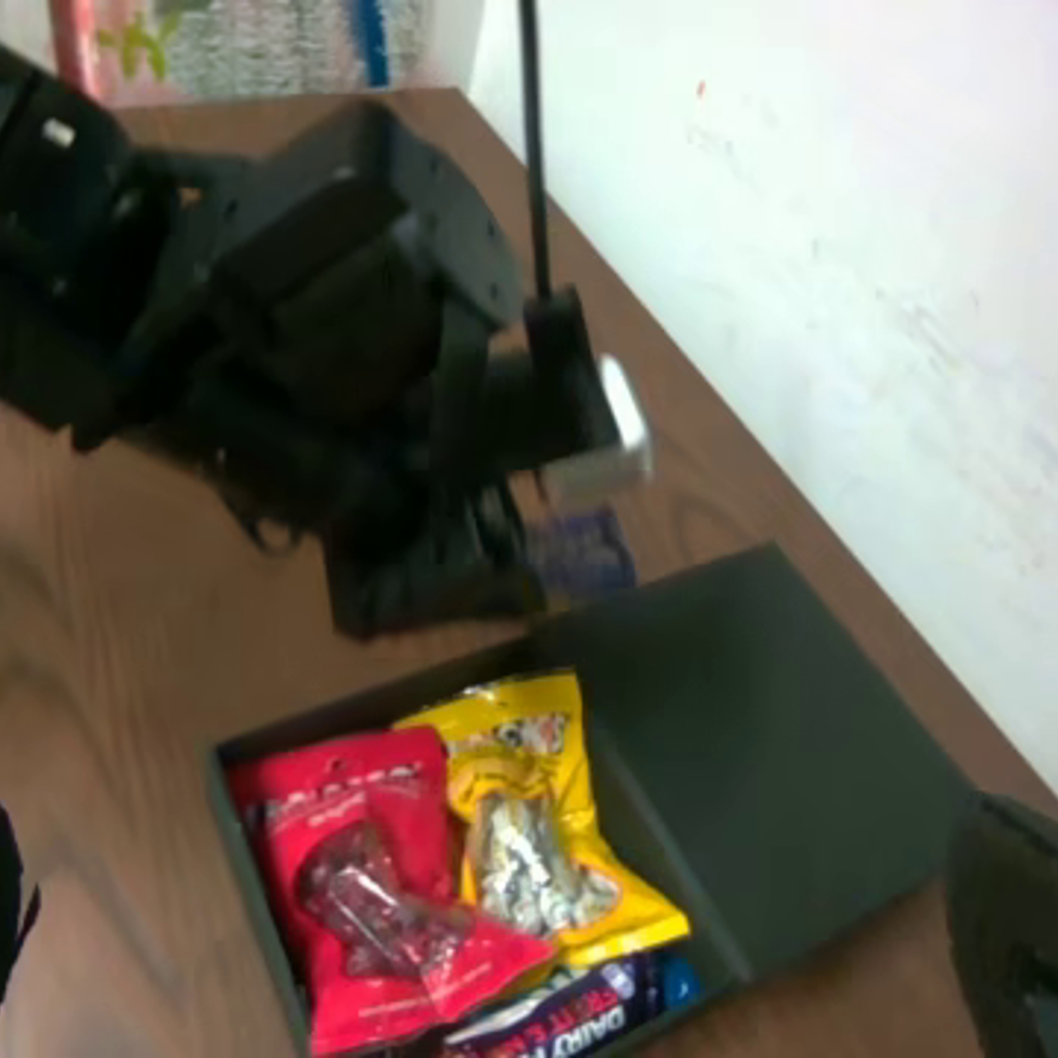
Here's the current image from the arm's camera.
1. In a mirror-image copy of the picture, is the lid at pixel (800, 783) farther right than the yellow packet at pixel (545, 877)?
No.
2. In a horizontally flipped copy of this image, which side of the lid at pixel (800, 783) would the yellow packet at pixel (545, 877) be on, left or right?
Right.
